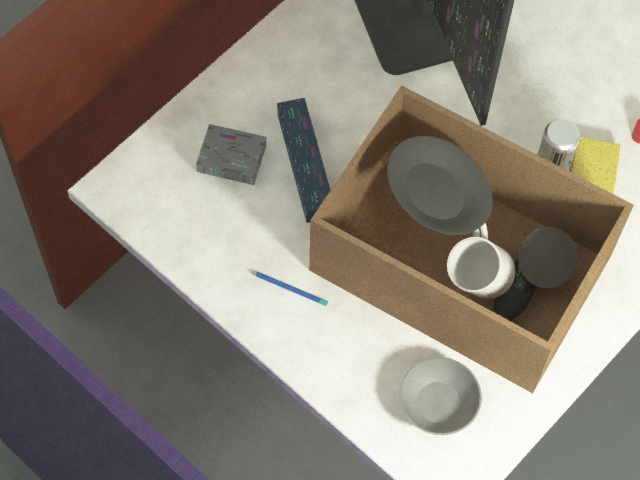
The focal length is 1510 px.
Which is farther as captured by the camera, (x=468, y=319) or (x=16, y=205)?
(x=16, y=205)

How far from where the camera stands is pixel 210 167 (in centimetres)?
232.7

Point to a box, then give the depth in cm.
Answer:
[231,154], 233.7 cm

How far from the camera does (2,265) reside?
2.981 meters

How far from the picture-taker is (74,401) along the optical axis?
188.9cm

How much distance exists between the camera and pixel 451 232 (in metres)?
2.133

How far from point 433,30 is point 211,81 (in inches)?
14.60

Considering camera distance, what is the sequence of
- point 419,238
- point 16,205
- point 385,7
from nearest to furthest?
point 419,238 → point 385,7 → point 16,205

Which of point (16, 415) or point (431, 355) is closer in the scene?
point (431, 355)

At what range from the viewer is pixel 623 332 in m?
2.247

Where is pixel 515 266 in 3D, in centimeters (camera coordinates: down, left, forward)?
(3.9, -29.0, 224.2)

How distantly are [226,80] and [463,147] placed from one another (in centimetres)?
41.8

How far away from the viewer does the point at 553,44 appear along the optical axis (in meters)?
2.466

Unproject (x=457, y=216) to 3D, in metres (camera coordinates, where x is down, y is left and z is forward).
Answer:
(-0.034, -0.198, 2.175)

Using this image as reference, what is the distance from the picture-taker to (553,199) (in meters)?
2.239

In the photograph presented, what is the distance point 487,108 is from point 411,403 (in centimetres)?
44.7

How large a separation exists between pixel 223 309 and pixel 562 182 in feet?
1.746

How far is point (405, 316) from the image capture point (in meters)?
2.225
